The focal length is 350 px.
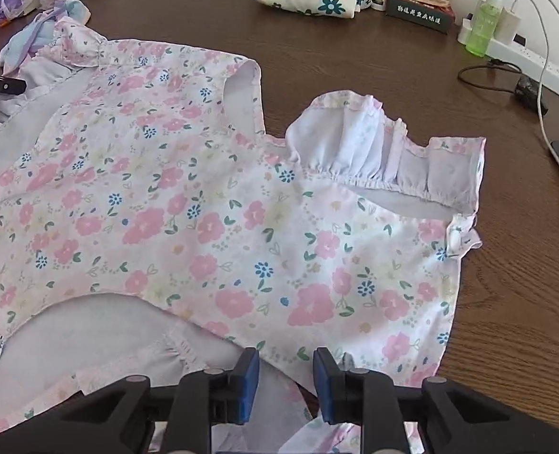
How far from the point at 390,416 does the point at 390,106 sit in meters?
0.29

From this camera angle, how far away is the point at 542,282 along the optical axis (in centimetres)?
20.3

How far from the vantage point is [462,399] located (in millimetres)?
71

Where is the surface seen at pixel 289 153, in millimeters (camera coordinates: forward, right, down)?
(223, 6, -47)

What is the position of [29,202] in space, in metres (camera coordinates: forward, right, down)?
(0.210, -0.179, -0.023)

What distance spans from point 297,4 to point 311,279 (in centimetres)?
39.6

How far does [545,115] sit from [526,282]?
29.3cm

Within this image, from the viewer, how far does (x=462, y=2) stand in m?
0.47

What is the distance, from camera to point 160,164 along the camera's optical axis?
9.23 inches

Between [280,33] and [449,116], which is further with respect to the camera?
[280,33]

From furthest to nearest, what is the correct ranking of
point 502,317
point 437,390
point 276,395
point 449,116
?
point 449,116
point 502,317
point 276,395
point 437,390

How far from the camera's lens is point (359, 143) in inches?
8.37

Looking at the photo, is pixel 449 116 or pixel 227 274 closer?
pixel 227 274

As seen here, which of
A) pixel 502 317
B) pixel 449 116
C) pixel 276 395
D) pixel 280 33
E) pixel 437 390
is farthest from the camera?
pixel 280 33

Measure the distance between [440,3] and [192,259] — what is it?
55.8 centimetres

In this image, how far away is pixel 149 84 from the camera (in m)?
0.29

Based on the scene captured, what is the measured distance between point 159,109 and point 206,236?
0.14 metres

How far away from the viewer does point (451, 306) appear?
18.4 cm

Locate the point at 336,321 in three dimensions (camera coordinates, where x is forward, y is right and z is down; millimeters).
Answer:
(179, 30, 49)

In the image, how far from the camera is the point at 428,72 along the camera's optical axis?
0.36 m

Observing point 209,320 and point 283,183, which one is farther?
point 283,183

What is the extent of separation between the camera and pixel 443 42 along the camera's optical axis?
43.0 centimetres

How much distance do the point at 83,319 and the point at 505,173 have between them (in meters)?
0.34
